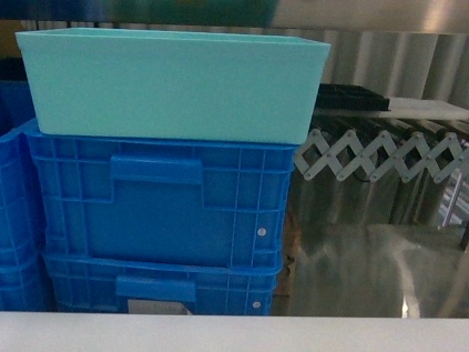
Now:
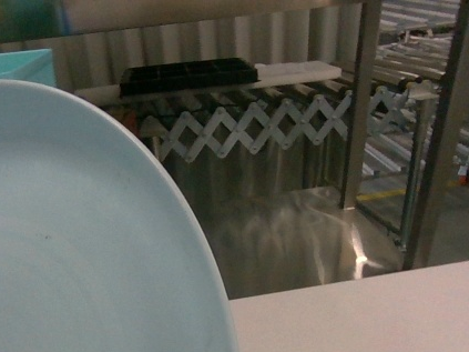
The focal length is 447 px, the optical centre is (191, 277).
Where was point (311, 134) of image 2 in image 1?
[433, 171]
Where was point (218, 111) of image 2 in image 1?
[348, 134]
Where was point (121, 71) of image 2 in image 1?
hidden
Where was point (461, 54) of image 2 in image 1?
out of view
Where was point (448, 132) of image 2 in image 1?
out of view
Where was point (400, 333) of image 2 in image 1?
out of view
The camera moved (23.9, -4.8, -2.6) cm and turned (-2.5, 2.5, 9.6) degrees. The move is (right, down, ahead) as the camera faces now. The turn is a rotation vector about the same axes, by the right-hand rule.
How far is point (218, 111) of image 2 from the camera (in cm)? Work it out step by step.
Match in image 1: (348, 134)
Lens distortion: small
Without the rotation = (348, 134) rotated by (2.5, -2.5, -9.6) degrees = (301, 91)
Shift in x = 301 - 218 = 83 px
Pixels from centre = 301 - 191 = 110 px
Depth = (focal length * move right - pixels from centre * move ahead) / shift = (447 * 23.9 - 110 * (-2.6)) / 83 = (10683.3 - (-286)) / 83 = 10969.3 / 83 = 132.2 cm
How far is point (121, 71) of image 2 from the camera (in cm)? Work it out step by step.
Match in image 1: hidden, so can't triangulate
Depth ~ 195.7 cm
